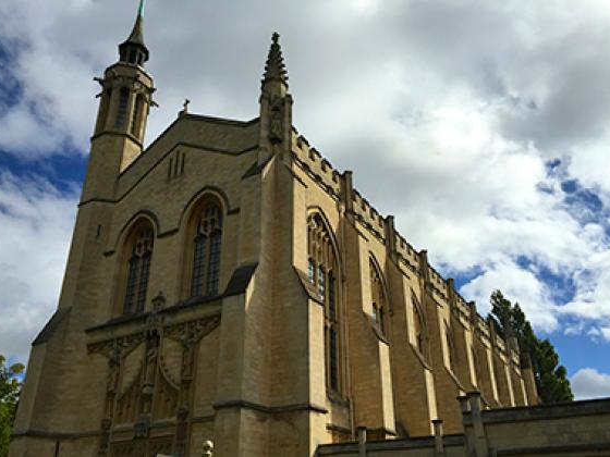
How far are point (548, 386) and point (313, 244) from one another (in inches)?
1384

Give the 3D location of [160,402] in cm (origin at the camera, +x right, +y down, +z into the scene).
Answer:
(-436, 524, 1599)

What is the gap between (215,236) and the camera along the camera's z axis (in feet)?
61.0

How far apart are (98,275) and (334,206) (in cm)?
974

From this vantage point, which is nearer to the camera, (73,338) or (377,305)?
(73,338)

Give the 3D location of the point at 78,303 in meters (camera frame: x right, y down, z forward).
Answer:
(-8.50, 2.81, 19.92)

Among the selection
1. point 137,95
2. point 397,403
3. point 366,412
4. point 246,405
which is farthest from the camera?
point 137,95

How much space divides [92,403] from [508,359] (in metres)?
32.6

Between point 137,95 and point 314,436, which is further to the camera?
point 137,95

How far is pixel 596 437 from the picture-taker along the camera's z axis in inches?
407

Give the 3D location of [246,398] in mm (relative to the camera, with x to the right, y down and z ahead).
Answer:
(-1486, 4346, 13522)

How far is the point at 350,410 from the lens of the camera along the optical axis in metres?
17.4

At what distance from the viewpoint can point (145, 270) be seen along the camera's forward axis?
20197 mm

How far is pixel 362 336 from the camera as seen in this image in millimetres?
18560

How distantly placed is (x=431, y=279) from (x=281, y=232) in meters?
16.6

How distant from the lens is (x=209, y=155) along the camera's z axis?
1998 cm

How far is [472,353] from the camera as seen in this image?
3191cm

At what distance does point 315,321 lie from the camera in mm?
15111

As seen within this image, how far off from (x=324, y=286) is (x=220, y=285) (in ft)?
13.6

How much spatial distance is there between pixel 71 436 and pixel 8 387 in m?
9.27

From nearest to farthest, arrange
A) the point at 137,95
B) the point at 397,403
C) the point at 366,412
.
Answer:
the point at 366,412 < the point at 397,403 < the point at 137,95

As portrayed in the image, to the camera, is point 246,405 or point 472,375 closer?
point 246,405

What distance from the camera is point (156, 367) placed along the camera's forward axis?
16.6 metres
